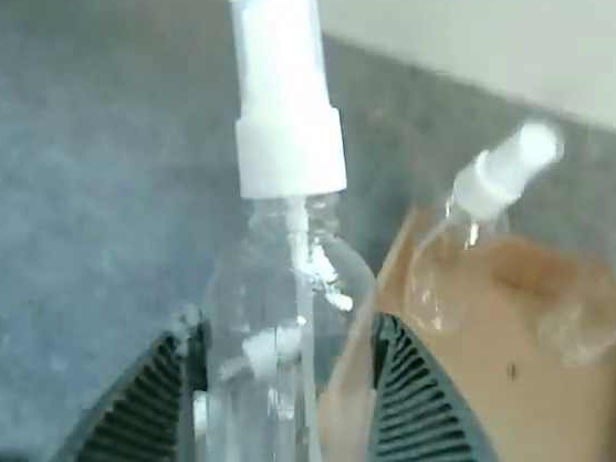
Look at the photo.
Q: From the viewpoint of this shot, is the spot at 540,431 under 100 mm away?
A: no
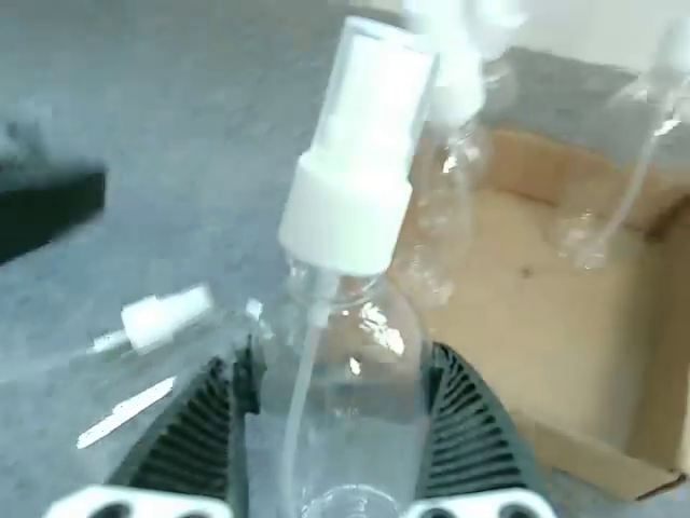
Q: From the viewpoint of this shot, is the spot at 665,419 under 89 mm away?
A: no
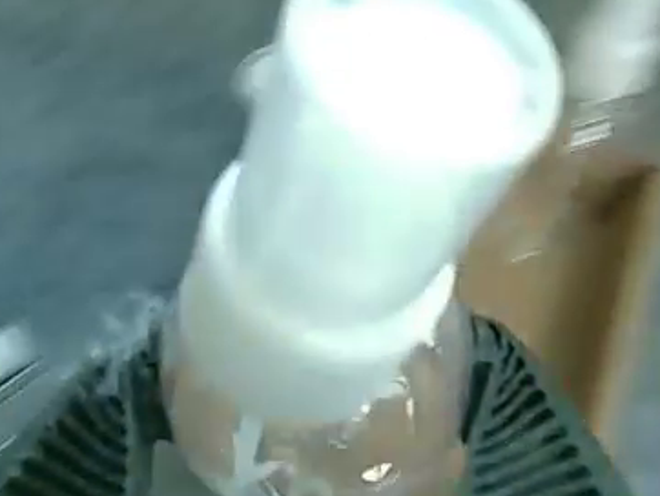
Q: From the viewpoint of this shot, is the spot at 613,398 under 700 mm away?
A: yes
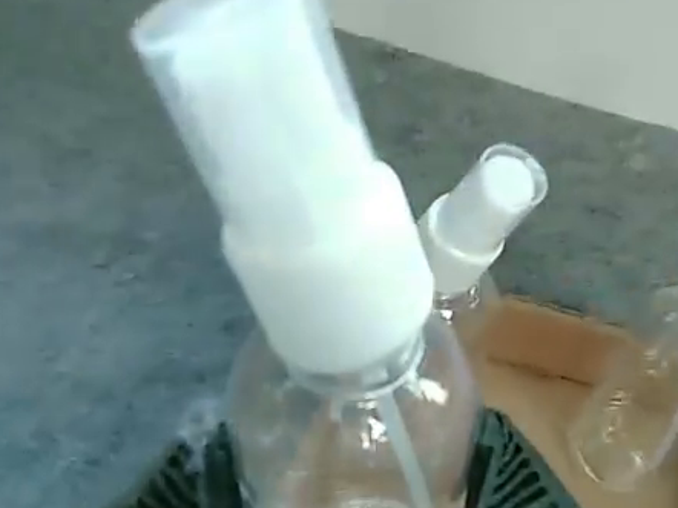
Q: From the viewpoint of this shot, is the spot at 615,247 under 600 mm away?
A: yes
